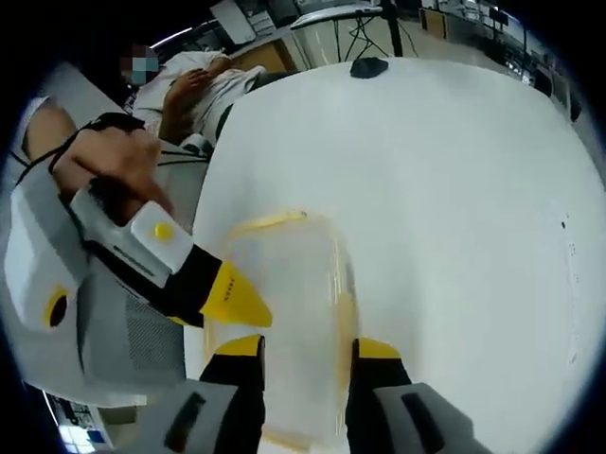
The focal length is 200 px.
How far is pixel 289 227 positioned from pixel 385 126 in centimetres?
20.1

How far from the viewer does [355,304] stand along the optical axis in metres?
0.179

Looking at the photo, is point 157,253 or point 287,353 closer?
point 157,253

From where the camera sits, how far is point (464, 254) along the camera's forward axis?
0.153 metres

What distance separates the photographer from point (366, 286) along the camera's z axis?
181 millimetres

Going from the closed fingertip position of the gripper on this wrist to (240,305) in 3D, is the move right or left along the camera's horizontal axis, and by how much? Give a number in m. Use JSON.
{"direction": "left", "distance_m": 0.045}

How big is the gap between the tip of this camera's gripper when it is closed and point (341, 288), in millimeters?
66

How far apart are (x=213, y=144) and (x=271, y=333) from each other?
77.2cm

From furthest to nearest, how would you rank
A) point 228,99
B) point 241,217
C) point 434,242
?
1. point 228,99
2. point 241,217
3. point 434,242

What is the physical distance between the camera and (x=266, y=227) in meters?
0.242

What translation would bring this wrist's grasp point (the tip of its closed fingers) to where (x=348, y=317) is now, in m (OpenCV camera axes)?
(0.031, 0.018, 0.049)

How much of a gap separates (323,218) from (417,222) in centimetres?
10.2

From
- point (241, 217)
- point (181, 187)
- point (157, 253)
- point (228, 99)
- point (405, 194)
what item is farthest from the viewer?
point (228, 99)

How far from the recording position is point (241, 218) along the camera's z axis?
0.861ft

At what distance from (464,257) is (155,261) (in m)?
0.239

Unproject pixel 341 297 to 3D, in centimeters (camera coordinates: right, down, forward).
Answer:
(3.6, 5.5, 18.6)

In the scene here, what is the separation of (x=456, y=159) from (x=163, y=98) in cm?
111.3

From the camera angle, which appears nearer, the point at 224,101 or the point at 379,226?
the point at 379,226

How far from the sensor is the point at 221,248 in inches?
10.20

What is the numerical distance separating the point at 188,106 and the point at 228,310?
918 millimetres

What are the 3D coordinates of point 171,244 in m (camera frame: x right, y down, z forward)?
(-0.057, 0.002, 0.072)

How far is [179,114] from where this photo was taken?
2.002 ft

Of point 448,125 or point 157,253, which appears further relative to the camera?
point 448,125

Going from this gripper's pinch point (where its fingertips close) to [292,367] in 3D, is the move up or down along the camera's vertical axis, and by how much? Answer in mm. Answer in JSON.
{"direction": "down", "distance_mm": 76}

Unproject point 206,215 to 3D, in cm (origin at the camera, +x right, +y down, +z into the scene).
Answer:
(-15.7, -4.1, 29.3)

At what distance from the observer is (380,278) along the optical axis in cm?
17.9

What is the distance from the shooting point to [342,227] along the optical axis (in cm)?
20.9
